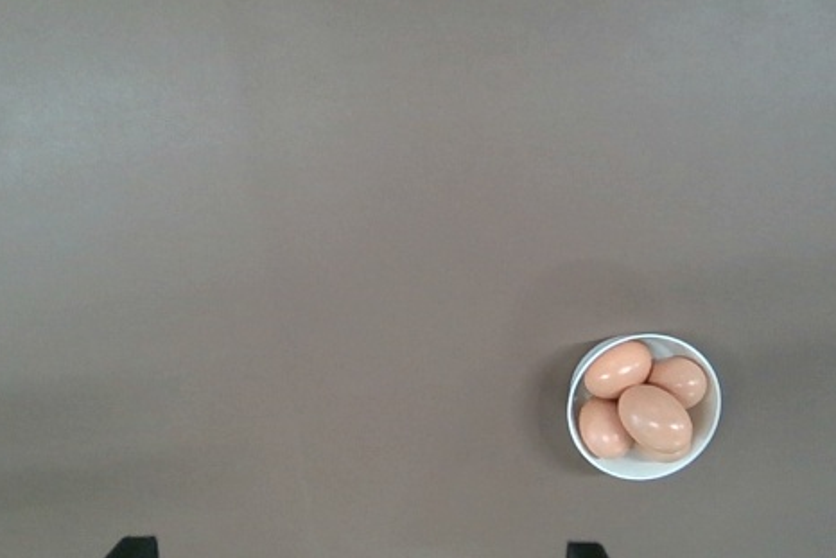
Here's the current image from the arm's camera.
(1) Turning the picture 90 degrees anticlockwise into portrait, which half would hold the egg at column 621, row 366, the bottom or top?
Solution: top
(2) Should someone push the egg at column 621, row 366 rightward, as the camera sees it, to bring it within the gripper's reach?
Solution: no
